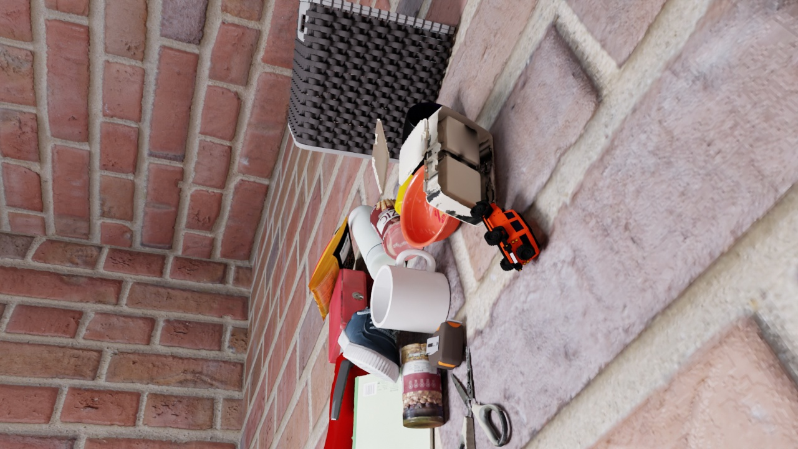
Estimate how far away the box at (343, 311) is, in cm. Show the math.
Opposite edges: (359, 270), (331, 363)
Real span ≈ 19.0 cm
Span in the image = √((359 − 331)² + (363 − 270)²) = 97 px
Focal length ≈ 570 px
Distance = focal length × real span ÷ span in the image = 570 × 19.0 ÷ 97 = 111.6 cm
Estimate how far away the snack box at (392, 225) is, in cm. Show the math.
Opposite edges: (379, 201), (400, 253)
Real span ≈ 9.6 cm
Span in the image = √((400 − 379)² + (253 − 201)²) = 56 px
Distance = focal length × real span ÷ span in the image = 570 × 9.6 ÷ 56 = 97.7 cm
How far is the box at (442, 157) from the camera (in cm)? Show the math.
Opposite edges: (448, 107), (449, 215)
Real span ≈ 13.9 cm
Span in the image = √((449 − 448)² + (215 − 107)²) = 108 px
Distance = focal length × real span ÷ span in the image = 570 × 13.9 ÷ 108 = 73.4 cm
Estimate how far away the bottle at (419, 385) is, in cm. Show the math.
Opposite edges: (421, 343), (423, 428)
Real span ≈ 11.8 cm
Span in the image = √((423 − 421)² + (428 − 343)²) = 85 px
Distance = focal length × real span ÷ span in the image = 570 × 11.8 ÷ 85 = 79.1 cm
